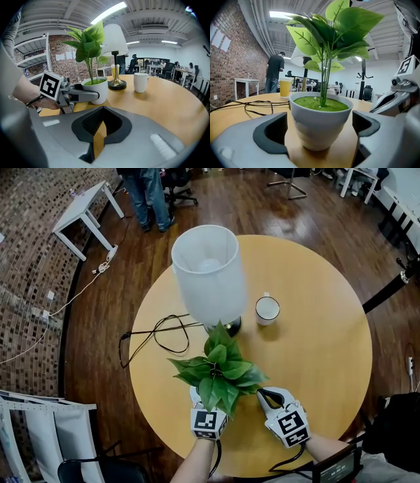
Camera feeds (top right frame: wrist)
- distance camera to the surface at (272,72): 1.34 m
- point-to-point distance the surface at (320,83)–the surface at (351,77): 2.62 m
- dist the surface at (272,72) to the surface at (275,76): 0.16 m
- lens-to-surface at (275,76) distance: 1.40 m
- depth reading for the surface at (282,73): 4.48 m
- nearer to lens (the surface at (272,59) / the surface at (320,83)): the surface at (272,59)
- depth at the surface at (303,86): 0.24 m
